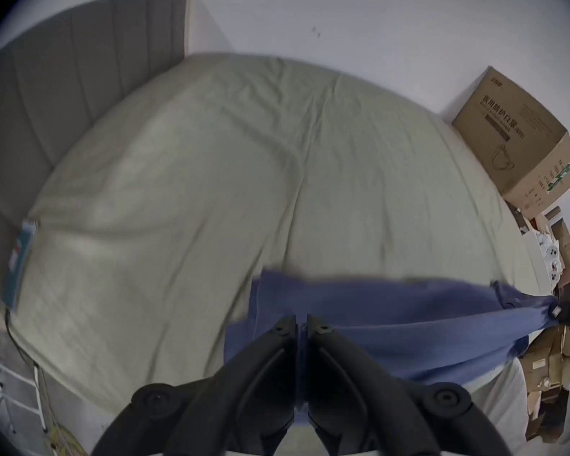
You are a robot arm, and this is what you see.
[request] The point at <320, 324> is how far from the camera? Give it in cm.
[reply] The camera sees the point at <320, 324> at a depth of 9.1 cm.
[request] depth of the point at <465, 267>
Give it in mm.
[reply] The estimated depth of the point at <465, 267> from the camera is 282 mm.
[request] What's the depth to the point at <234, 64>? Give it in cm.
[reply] The point at <234, 64> sits 58.3 cm from the camera.
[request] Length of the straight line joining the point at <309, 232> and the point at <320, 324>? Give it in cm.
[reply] The point at <320, 324> lies at a distance from the point at <309, 232> of about 17.3 cm.
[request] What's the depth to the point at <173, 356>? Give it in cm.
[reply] The point at <173, 356> is at a depth of 15.4 cm.
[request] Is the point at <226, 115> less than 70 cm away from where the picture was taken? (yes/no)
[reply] yes
